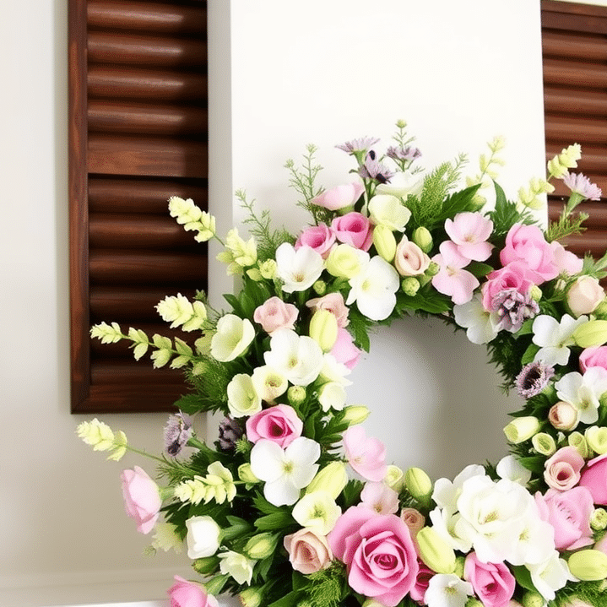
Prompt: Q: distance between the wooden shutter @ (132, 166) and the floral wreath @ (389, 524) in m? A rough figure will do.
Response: 0.5 m.

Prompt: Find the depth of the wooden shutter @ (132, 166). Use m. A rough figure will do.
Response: 1.7 m.

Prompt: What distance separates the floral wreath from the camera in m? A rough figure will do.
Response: 1.4 m.

